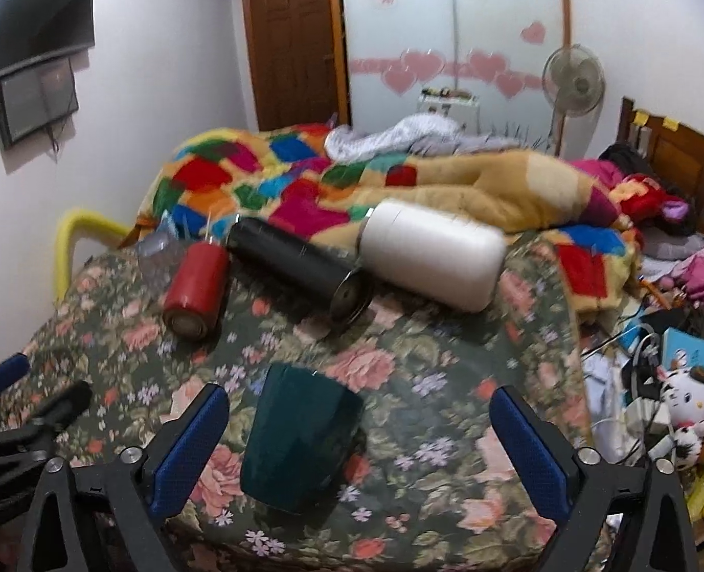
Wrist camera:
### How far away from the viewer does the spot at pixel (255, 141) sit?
90.4 centimetres

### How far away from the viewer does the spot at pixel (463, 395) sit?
22.9 centimetres

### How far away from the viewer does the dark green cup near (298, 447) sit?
15.4 centimetres

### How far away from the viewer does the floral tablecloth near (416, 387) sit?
24.0 centimetres

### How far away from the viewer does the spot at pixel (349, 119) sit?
186.4 centimetres

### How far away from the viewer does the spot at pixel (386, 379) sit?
24.8 centimetres

